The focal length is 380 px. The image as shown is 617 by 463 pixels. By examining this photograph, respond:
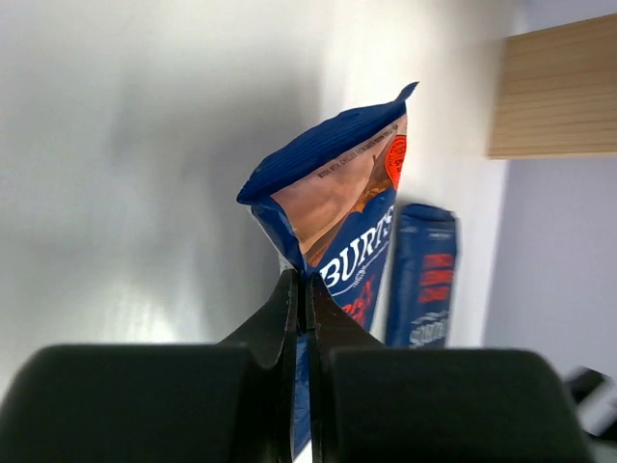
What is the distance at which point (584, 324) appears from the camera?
623 millimetres

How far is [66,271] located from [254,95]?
0.400 ft

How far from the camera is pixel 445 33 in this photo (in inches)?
15.45

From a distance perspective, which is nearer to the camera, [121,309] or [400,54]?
[121,309]

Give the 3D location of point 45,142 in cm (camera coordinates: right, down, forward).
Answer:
(-9.0, -3.2, 12.6)

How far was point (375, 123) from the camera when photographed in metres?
0.17

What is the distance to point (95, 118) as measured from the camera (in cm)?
13.8

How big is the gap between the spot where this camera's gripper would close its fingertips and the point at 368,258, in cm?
3.6

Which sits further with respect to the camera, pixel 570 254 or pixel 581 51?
pixel 570 254

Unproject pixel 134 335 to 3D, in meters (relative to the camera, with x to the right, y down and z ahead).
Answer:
(-0.074, 0.042, 0.156)

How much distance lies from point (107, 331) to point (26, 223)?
50mm

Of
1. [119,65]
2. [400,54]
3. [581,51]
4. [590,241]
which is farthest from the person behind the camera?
[590,241]

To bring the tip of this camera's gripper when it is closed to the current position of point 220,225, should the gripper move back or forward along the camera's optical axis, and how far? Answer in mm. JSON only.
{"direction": "forward", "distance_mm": 37}

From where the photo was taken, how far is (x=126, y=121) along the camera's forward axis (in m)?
0.15

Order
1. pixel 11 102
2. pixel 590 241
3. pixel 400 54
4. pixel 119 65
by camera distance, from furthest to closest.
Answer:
pixel 590 241
pixel 400 54
pixel 119 65
pixel 11 102

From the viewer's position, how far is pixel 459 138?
0.45 meters

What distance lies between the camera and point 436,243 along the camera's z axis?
0.36m

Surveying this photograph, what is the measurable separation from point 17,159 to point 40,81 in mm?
27

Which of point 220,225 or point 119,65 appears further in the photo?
point 220,225

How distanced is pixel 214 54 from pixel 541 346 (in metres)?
0.72

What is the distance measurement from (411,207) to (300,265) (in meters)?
0.22

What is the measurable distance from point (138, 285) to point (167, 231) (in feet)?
0.09

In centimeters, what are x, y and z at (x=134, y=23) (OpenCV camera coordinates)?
(-6.9, -8.3, 14.6)

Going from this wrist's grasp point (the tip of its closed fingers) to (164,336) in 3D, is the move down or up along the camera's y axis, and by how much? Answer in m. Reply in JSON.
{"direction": "down", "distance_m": 0.026}

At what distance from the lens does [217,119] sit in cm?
18.0

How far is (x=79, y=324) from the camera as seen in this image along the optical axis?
0.14 metres

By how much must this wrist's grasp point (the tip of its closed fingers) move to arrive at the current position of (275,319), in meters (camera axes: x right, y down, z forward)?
(-0.007, 0.002, -0.054)
